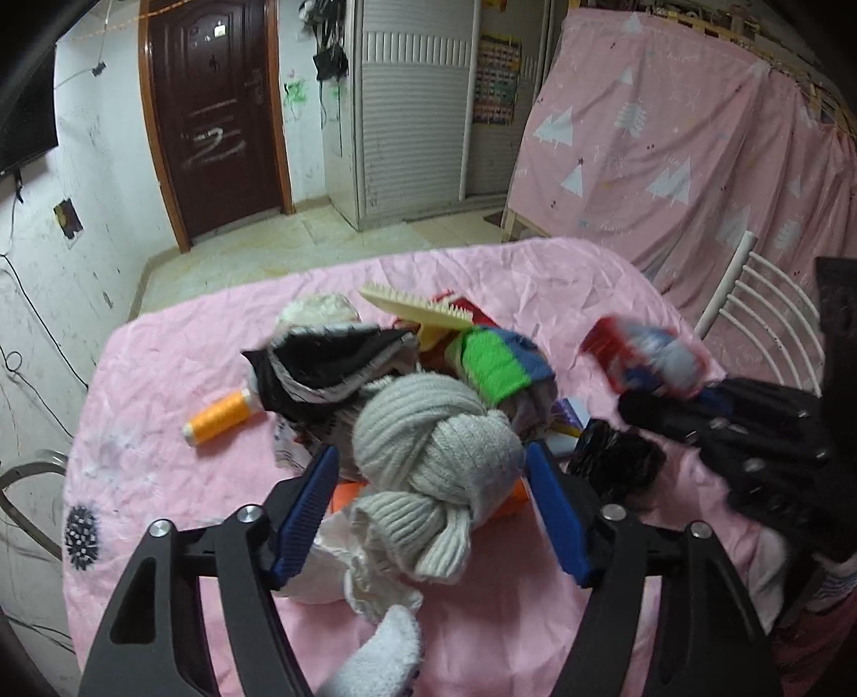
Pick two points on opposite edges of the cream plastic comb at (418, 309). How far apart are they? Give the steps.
True span ≈ 6.3 cm
Edge pixels: (359, 292), (471, 325)
Span in pixels = √((471 − 359)² + (325 − 292)²) = 117 px
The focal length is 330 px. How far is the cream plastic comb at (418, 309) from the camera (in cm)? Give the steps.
Depth = focal length × true span / span in pixels = 330 × 6.3 / 117 = 17.8 cm
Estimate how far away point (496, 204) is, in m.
2.210
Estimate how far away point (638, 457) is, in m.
0.136
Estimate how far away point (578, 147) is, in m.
1.118
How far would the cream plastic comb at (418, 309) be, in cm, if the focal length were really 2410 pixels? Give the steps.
Depth = focal length × true span / span in pixels = 2410 × 6.3 / 117 = 129.8 cm
